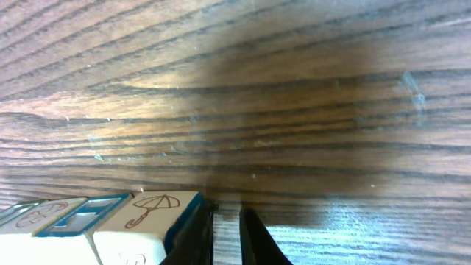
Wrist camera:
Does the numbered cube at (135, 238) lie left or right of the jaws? left
